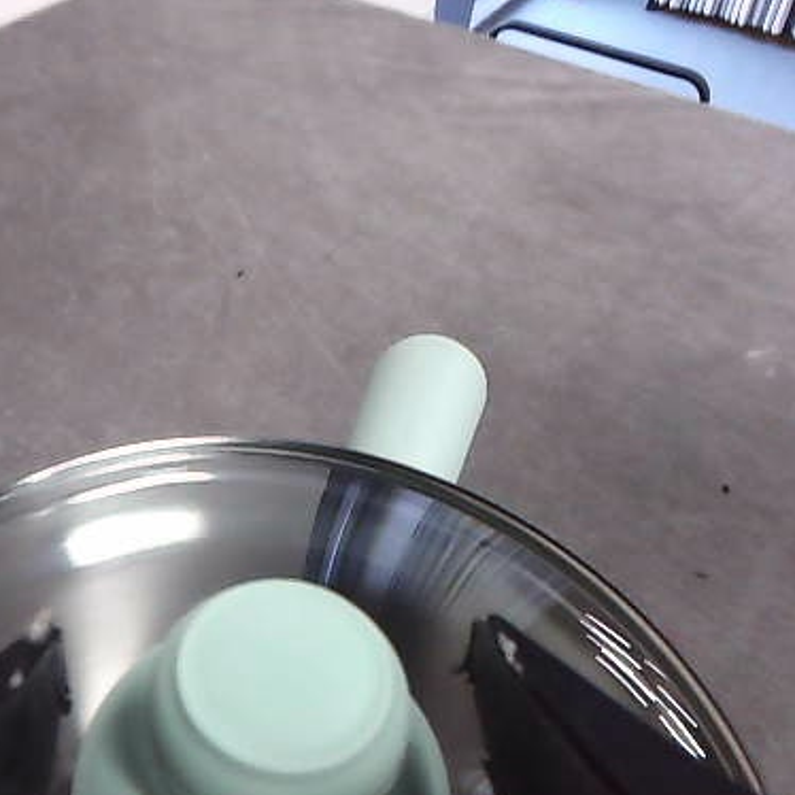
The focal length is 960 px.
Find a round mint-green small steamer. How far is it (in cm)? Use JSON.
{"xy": [262, 785], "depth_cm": 10.4}
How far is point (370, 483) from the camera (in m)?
0.189
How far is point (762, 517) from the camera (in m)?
0.395
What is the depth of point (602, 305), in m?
0.495
